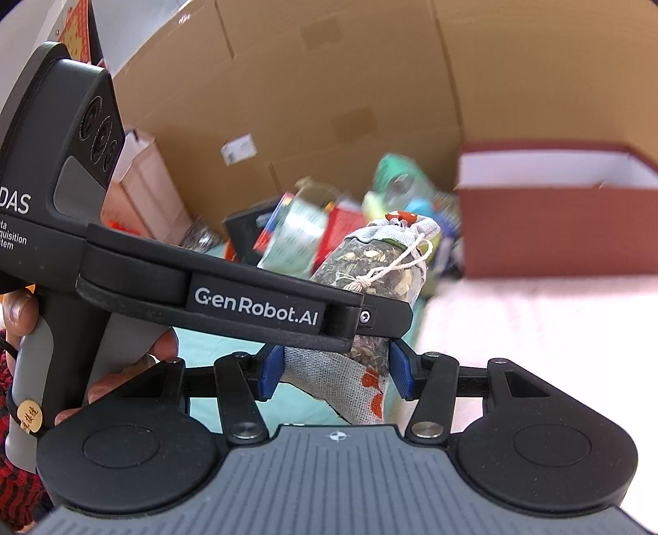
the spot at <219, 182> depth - 0.61 meters
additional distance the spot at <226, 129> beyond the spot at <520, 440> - 0.48 meters
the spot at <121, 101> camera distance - 0.56 meters
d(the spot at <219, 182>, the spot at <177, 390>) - 0.61 meters
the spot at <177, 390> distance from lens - 0.07 meters
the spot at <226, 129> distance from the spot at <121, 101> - 0.39 meters
